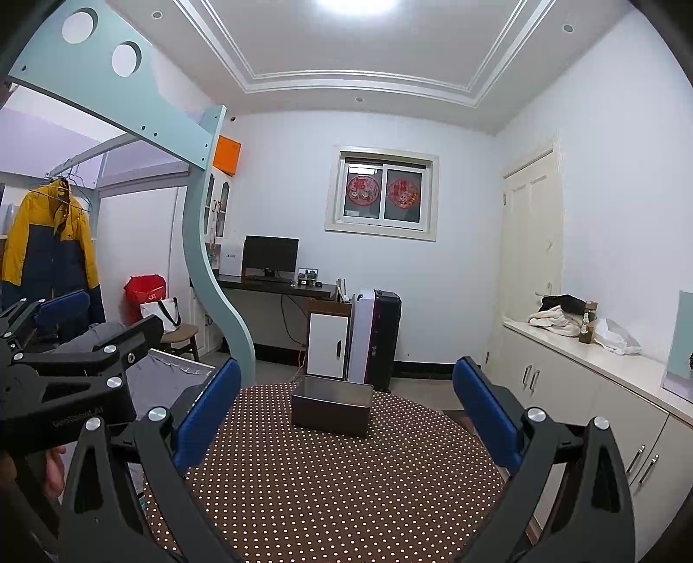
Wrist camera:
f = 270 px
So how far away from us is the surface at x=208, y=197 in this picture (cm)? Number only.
203.3
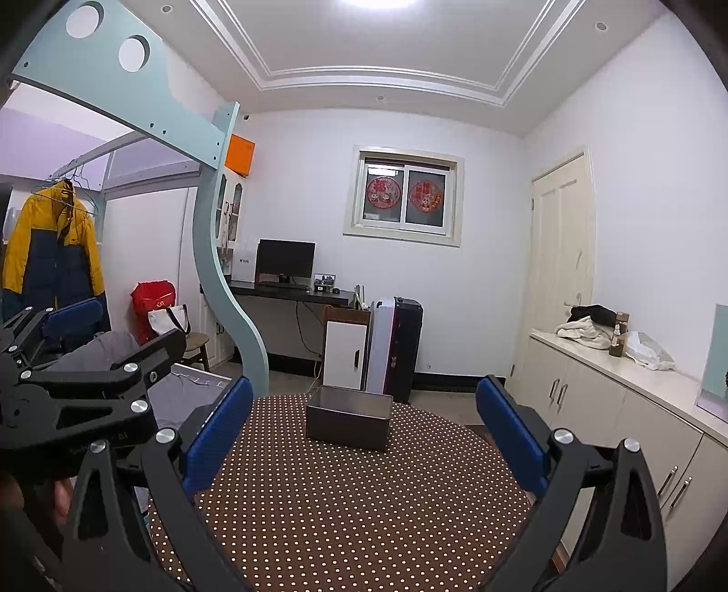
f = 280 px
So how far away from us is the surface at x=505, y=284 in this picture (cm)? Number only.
231.4
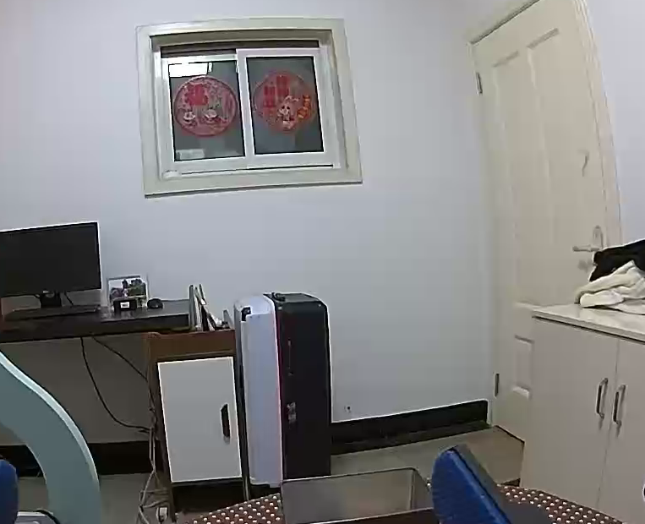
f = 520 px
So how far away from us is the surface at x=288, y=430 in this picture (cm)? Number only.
187.6
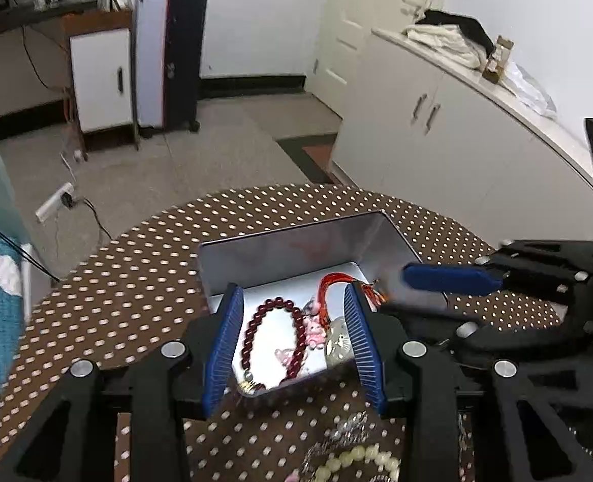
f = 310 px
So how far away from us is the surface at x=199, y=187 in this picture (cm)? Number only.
131.1
